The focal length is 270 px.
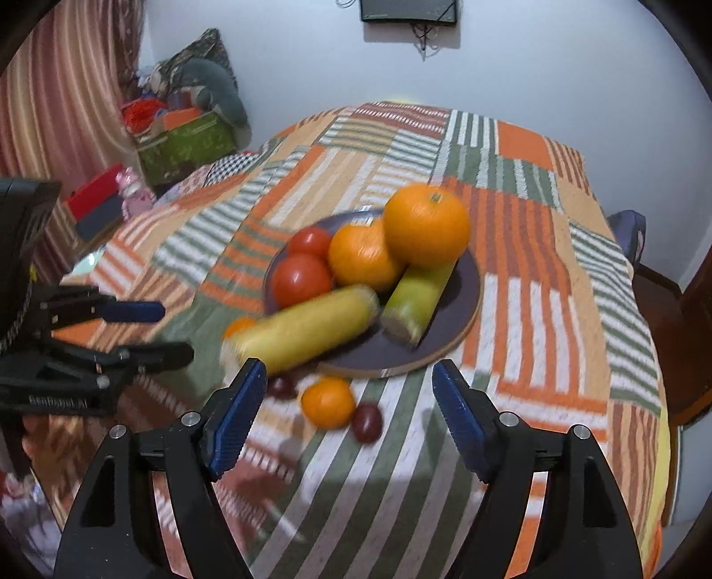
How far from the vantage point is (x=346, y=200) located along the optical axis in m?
0.343

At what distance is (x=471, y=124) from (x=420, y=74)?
2.451ft

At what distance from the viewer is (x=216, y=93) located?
1057mm

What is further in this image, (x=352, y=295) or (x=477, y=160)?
(x=477, y=160)

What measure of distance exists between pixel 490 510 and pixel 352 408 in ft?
0.391

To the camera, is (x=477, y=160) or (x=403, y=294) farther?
(x=477, y=160)

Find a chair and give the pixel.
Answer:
(629,231)

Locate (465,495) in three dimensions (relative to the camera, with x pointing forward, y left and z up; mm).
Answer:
(117, -68, -115)

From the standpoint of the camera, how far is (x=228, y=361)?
0.509ft

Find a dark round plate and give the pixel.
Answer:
(463, 285)

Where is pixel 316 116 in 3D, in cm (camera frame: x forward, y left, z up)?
(49.1, 6.7, 37.9)

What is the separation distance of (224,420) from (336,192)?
33.1cm

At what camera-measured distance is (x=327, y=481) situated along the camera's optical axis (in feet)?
0.441

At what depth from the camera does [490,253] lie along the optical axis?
0.263 m

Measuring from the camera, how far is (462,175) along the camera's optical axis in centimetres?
36.1

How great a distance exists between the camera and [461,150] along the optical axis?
15.77 inches

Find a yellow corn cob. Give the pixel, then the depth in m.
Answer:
(307,327), 0.170 m

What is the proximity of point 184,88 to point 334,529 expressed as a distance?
1776 millimetres

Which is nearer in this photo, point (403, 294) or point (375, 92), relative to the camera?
point (403, 294)

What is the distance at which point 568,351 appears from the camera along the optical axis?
0.559ft
